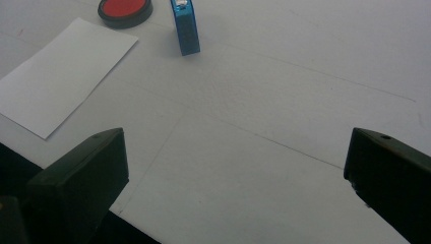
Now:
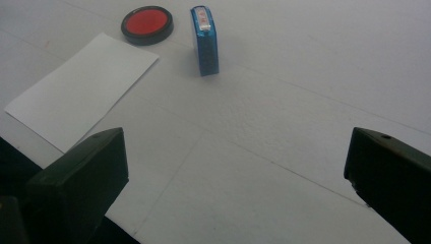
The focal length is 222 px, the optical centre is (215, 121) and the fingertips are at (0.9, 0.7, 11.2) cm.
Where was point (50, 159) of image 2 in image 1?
[28, 145]
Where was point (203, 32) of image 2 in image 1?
[179, 6]
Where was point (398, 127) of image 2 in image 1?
[378, 94]
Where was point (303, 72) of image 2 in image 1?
[284, 46]
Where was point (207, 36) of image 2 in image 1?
[186, 14]
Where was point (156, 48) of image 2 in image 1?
[135, 30]
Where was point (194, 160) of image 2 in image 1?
[178, 137]
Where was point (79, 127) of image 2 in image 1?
[59, 112]
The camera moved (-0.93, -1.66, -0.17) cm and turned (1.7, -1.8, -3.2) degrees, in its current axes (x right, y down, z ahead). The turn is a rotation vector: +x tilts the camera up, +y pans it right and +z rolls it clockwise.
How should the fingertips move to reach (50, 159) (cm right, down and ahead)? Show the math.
In image 1: (28, 145)
Lens distortion: small
Corrected for the turn = (28, 145) rotated by (-1.7, 1.8, 3.2) degrees = (38, 141)
Shift in y = 141 - 159 = -18 px
Pixels from centre = 141 - 121 = 20 px
Depth = (focal length * move down - pixels from centre * move ahead) / shift = (222 * (-1.66) - 20 * (-0.17)) / (-18) = (-368.52 - (-3.4)) / (-18) = -365.12 / (-18) = 20.3 cm
Right of the camera ~ -15.3 cm
Down from the camera ~ 3.5 cm
From the fingertips = (right, down, depth) - fingertips = (-15.3, 3.5, 20.3) - (0.9, 0.7, 11.2) = (-16.2, 2.8, 9.1) cm
Between the fingers? no
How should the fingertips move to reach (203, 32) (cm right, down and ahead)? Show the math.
In image 1: (179, 6)
Lens distortion: small
Corrected for the turn = (179, 6) rotated by (-1.7, 1.8, 3.2) degrees = (193, 13)
Shift in y = 13 - 32 = -19 px
Pixels from centre = 13 - 121 = -108 px
Depth = (focal length * move down - pixels from centre * move ahead) / shift = (222 * (-1.66) - (-108) * (-0.17)) / (-19) = (-368.52 - 18.36) / (-19) = -386.88 / (-19) = 20.4 cm
Right of the camera ~ -1.0 cm
Down from the camera ~ -8.3 cm
From the fingertips = (right, down, depth) - fingertips = (-1.0, -8.3, 20.4) - (0.9, 0.7, 11.2) = (-1.9, -9.0, 9.2) cm
Between the fingers? no
